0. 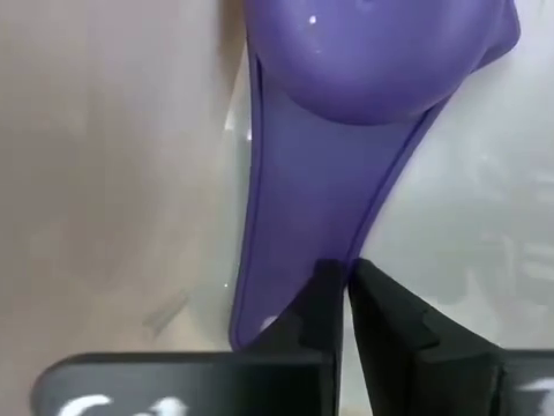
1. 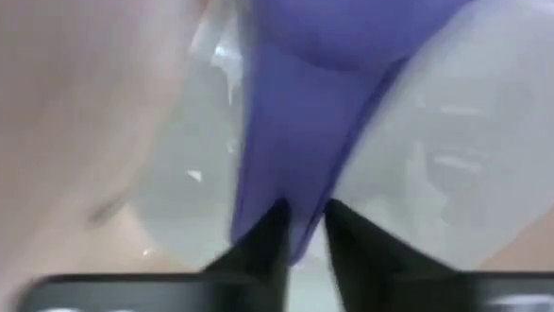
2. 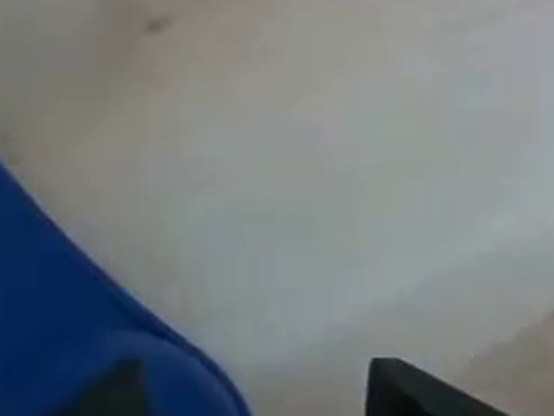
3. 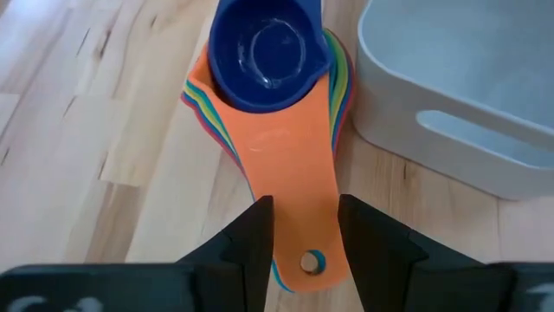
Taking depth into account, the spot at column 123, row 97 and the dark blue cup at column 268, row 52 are 13.9 centimeters apart.
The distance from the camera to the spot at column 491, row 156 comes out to 13.2 centimeters.
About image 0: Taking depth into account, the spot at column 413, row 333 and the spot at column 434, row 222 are 2.5 centimeters apart.
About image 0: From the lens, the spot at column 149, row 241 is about 9.8 centimeters away.
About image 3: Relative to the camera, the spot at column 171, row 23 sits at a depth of 23.4 centimeters.
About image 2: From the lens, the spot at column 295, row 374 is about 13.0 centimeters away.
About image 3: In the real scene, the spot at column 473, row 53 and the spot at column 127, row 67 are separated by 26.2 centimeters, point to point.
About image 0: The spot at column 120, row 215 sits 9.8 centimeters from the camera.
